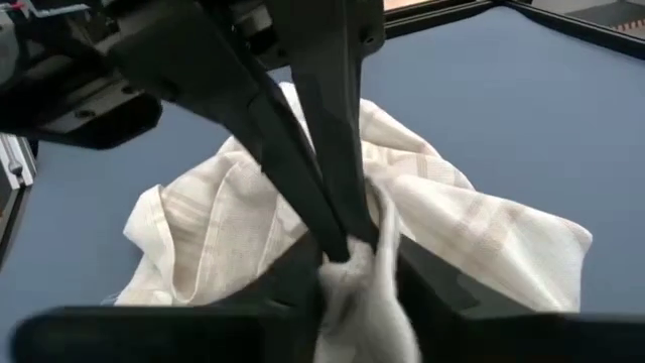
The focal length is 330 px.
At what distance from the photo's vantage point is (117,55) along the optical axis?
0.079 m

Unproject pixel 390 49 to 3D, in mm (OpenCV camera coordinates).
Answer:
(101, -199, 484)

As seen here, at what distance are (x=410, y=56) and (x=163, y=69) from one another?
17.46 inches

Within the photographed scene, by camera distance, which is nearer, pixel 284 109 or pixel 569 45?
pixel 284 109

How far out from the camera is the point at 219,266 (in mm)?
208

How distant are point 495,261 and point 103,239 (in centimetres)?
28.9

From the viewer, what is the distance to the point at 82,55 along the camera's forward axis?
0.099 m

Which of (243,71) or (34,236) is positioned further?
(34,236)

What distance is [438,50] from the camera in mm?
470

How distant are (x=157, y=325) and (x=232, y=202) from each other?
7.87 inches

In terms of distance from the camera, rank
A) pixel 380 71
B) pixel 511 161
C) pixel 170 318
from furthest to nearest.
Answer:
1. pixel 380 71
2. pixel 511 161
3. pixel 170 318

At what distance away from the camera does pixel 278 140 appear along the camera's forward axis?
8.6 centimetres

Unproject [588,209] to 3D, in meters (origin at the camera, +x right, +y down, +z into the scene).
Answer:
(0.210, 0.020, 0.257)

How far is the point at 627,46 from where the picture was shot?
43.0cm

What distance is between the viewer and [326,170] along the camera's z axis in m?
0.086

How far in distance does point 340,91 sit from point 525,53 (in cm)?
48.3

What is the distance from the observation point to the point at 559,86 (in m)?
0.384
